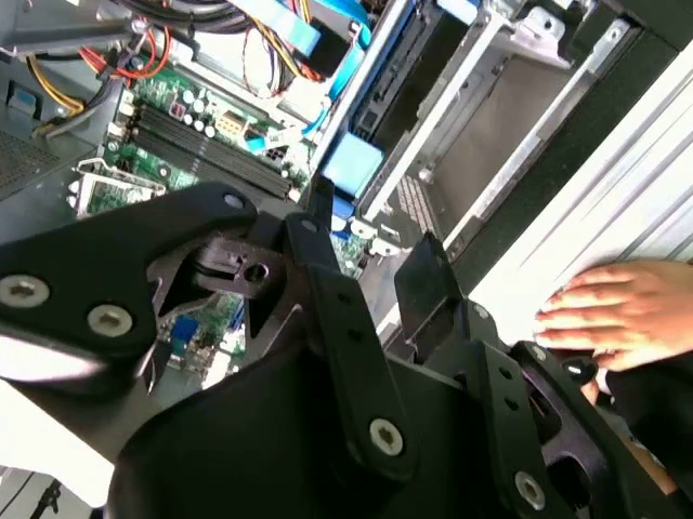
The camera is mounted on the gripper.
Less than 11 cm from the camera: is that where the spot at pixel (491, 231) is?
nope

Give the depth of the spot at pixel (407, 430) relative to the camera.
6.8 cm

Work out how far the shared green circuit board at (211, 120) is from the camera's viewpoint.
33.4 cm

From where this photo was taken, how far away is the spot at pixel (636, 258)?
40.7 cm

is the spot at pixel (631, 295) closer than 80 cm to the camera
yep

